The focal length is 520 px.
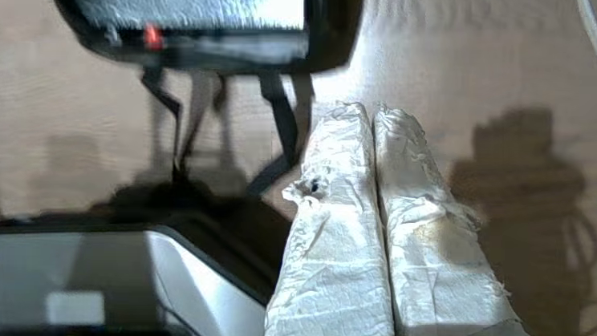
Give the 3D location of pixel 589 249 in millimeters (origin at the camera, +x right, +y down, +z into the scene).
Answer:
(379, 107, 651)

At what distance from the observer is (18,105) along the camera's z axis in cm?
76.9

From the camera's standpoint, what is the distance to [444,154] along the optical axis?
0.668 metres

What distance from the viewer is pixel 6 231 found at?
1.698 ft

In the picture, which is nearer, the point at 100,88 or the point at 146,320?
the point at 146,320

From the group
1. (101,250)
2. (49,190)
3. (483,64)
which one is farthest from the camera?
(49,190)

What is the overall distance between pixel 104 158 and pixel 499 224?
1.834 feet

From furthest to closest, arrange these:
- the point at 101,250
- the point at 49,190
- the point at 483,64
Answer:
the point at 49,190
the point at 483,64
the point at 101,250

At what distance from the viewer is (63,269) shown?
1.659 feet

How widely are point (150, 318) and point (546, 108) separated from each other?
0.518 m

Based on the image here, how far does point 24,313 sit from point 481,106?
1.849 feet

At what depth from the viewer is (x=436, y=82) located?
64.9 cm

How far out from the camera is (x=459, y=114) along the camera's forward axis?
2.137 feet

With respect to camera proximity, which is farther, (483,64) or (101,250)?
(483,64)

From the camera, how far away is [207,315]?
1.604 ft

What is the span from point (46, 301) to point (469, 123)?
51.9cm

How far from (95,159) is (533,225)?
61.6cm

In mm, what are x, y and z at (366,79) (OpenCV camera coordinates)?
(89, -115, 667)

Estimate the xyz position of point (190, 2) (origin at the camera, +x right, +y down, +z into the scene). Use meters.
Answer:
(-0.113, -0.174, 0.542)

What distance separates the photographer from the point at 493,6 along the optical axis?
2.032 ft

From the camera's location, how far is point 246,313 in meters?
0.482

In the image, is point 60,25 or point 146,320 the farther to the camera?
point 60,25

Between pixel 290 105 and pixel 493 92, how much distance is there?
257 millimetres
